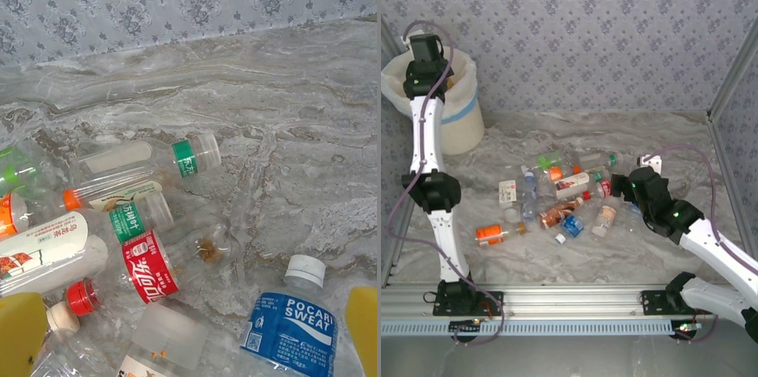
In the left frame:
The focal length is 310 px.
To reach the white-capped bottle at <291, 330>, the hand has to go right.
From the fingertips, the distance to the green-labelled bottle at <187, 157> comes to 24.4 centimetres.
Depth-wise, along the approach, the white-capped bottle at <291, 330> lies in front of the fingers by 8.3 centimetres.
